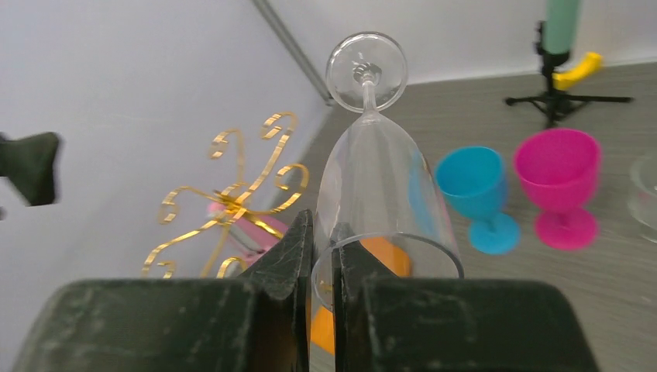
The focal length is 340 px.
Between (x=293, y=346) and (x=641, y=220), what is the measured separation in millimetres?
545

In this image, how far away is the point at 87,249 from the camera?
2.185 feet

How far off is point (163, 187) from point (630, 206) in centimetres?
84.6

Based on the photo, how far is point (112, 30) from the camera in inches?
25.75

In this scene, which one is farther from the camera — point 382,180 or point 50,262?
point 50,262

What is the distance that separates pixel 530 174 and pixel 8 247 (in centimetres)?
83.7

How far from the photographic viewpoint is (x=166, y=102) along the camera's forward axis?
744 millimetres

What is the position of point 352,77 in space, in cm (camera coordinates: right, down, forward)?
(1.9, -9.4, 28.5)

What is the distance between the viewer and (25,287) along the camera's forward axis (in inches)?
23.77

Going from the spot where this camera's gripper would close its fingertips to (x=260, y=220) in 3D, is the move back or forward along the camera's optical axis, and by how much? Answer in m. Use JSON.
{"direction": "forward", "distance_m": 0.263}

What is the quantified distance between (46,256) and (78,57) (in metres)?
0.38

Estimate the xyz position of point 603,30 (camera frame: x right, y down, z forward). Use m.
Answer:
(0.472, -0.270, 0.572)

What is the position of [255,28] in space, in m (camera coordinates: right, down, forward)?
(-0.199, -0.420, 0.883)

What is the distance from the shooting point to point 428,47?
2.522 feet

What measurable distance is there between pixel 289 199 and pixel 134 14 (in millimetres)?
510

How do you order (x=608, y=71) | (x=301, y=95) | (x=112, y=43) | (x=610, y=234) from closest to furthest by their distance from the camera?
(x=610, y=234) → (x=608, y=71) → (x=112, y=43) → (x=301, y=95)

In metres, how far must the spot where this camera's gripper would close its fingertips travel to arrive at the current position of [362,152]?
0.04

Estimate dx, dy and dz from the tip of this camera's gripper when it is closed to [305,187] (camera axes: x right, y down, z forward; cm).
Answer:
(-6.0, -1.7, 70.2)

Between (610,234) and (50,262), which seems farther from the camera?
(50,262)

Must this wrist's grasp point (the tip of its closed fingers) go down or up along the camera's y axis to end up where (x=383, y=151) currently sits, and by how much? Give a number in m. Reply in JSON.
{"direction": "up", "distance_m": 0.032}

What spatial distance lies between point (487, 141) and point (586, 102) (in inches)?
6.55

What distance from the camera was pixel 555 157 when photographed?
0.40 meters

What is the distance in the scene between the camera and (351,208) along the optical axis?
0.406 ft

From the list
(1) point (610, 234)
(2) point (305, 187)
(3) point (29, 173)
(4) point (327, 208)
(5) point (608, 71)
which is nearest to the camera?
(4) point (327, 208)

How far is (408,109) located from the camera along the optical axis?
2.687ft

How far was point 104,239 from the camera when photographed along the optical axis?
0.69m

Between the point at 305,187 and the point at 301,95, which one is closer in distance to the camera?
the point at 305,187
